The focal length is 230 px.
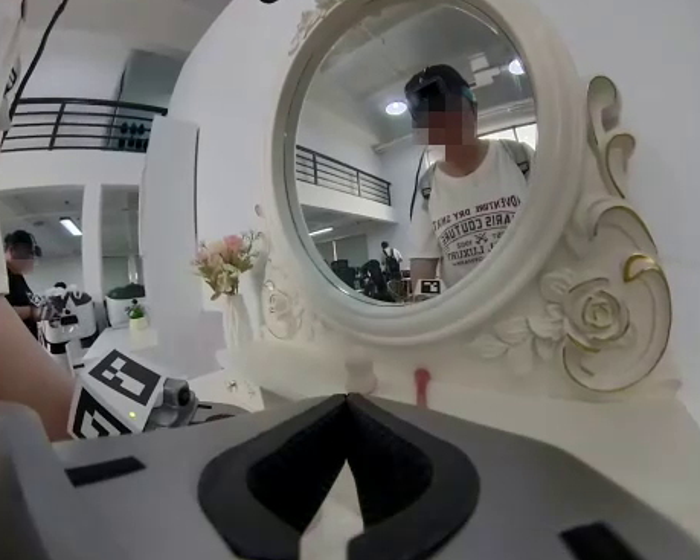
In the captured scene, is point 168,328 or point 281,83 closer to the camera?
point 281,83

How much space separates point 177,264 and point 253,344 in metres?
0.764

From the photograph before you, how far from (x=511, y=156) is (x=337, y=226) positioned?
0.947 ft

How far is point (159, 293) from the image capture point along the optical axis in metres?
0.893

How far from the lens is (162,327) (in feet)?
2.933

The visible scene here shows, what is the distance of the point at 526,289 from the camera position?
20.1 centimetres

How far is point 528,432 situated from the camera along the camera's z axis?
197 mm

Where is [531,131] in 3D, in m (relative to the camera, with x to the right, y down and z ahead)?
(0.207, -0.169, 0.196)

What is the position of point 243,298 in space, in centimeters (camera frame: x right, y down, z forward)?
(-28.8, 5.0, 58.8)

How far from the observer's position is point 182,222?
3.209ft

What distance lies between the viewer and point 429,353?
282mm

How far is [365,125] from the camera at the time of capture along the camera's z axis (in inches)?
14.15

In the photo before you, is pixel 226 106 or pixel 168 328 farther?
pixel 168 328

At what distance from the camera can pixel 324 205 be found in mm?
429

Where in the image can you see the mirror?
(423,151)

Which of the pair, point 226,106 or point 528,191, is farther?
point 226,106

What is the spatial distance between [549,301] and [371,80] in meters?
0.437

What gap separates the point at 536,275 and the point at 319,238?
350 mm
